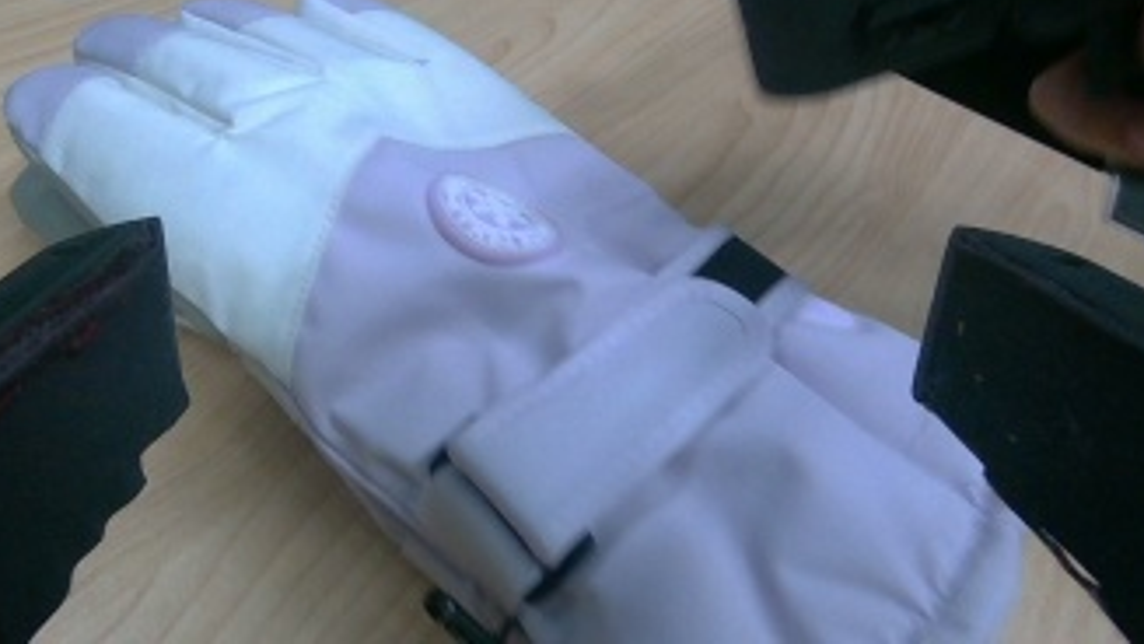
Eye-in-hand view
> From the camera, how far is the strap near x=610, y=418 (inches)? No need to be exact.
Its depth is about 5 in.
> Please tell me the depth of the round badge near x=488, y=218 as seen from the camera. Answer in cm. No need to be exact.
That's 16 cm.
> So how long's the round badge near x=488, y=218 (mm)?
Looks like 26 mm.
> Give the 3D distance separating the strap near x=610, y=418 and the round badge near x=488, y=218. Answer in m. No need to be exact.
Around 0.05 m.
